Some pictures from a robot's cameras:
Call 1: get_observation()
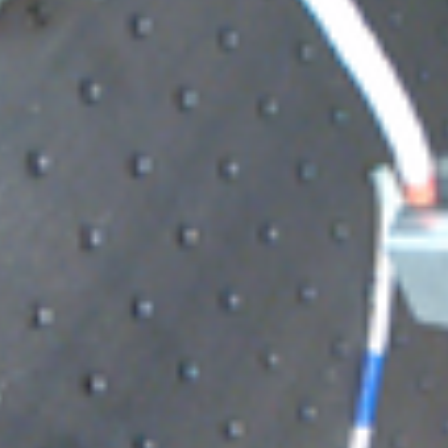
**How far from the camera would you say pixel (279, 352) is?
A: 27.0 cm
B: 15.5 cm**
A

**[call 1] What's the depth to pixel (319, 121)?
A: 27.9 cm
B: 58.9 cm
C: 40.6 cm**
A

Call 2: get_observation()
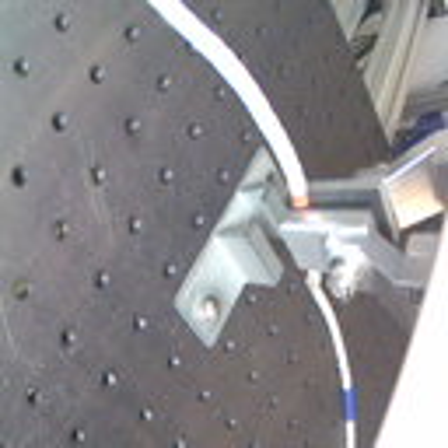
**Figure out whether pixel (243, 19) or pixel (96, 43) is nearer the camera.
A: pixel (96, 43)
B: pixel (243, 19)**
A

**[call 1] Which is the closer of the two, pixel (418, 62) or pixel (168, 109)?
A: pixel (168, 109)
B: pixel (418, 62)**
A

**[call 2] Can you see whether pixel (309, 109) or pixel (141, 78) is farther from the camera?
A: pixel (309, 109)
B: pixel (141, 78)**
A

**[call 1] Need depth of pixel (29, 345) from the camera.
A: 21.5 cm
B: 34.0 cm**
A

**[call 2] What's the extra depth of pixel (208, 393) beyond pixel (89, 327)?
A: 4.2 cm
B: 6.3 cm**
A

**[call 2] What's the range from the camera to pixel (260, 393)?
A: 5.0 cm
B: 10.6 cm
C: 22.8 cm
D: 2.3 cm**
C

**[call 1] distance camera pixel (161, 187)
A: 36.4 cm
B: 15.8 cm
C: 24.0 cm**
C

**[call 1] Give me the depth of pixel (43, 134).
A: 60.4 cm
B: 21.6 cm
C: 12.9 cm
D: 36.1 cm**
B

